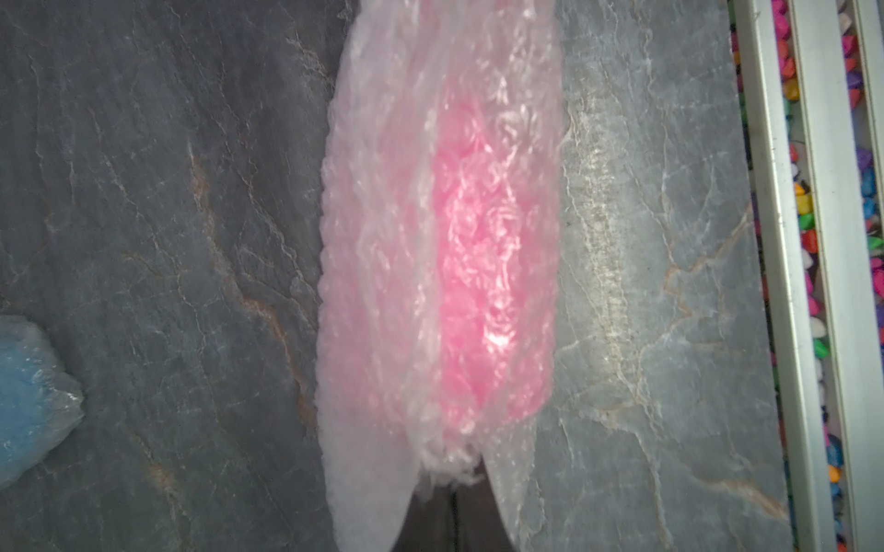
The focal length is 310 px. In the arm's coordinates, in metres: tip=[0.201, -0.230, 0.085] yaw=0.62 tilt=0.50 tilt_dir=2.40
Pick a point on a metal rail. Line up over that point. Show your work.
Metal rail: at (785, 287)
Going straight down, the gripper lands at: (462, 375)
Gap right in the picture: about 0.164 m
Gap up in the picture: about 0.044 m
Picture right, in the arm's axes = (cos(yaw), sin(yaw)) = (cos(0.62), sin(0.62)) = (0.814, 0.581)
Picture up, in the arm's axes = (-sin(yaw), cos(yaw)) = (-0.581, 0.814)
Move = gap right * picture right + gap up * picture up = 0.164 * (0.814, 0.581) + 0.044 * (-0.581, 0.814) = (0.108, 0.131) m
New position = tip + move = (0.201, -0.230) + (0.108, 0.131) = (0.309, -0.099) m
Length of the move = sqrt(0.108^2 + 0.131^2) = 0.170 m
Lined up to begin with (within 0.02 m)? 0.170 >= 0.02, so no
